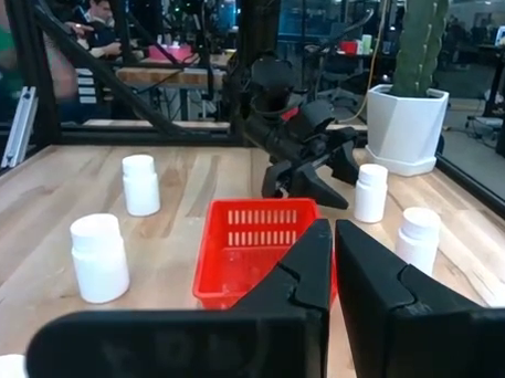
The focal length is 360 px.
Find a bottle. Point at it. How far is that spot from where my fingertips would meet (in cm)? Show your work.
Where the fingertips would meet: at (341, 239), depth: about 10.9 cm
Bottle: at (370, 188), depth: about 45.8 cm
Forward = object depth - fingertip depth = 45.8 - 10.9 = 34.9 cm
Right of the fingertips: about 7.1 cm
Down from the fingertips: about -0.5 cm
Total distance = sqrt(forward^2 + right^2 + down^2) = sqrt(34.9^2 + 7.1^2 + (-0.5)^2) = 35.6 cm
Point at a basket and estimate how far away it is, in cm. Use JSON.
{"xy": [255, 228], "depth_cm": 39.9}
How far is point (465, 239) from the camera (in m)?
0.45
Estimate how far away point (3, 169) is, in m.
0.56
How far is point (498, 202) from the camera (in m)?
0.52
